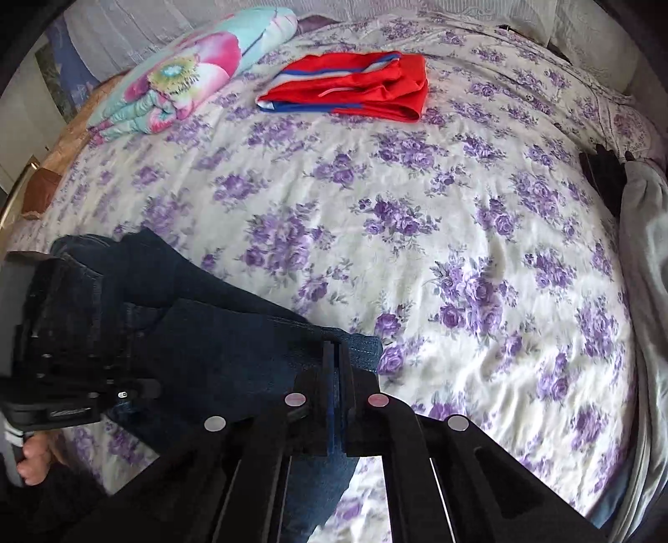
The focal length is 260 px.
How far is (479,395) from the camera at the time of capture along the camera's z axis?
0.147 metres

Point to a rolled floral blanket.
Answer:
(187, 71)

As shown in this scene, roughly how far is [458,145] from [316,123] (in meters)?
0.169

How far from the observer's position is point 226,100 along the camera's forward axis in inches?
12.37

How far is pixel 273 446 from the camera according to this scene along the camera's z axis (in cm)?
5.6

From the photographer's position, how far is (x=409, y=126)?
252 millimetres

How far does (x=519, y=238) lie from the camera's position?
7.45 inches

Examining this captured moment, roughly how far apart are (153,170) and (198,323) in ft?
0.824

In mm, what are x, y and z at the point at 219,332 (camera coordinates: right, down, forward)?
(-78, 32, 157)

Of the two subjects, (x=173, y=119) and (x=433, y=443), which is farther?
(x=173, y=119)

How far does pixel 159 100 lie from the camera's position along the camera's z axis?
0.251 meters

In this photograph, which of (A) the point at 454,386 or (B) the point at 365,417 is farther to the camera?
(A) the point at 454,386

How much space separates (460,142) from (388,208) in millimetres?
145

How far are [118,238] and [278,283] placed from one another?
222 mm

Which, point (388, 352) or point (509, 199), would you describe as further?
point (509, 199)

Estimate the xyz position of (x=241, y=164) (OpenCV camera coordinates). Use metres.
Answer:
(-0.104, -0.132, 0.248)

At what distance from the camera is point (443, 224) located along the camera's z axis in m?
0.197

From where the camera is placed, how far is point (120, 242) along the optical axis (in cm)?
19.1
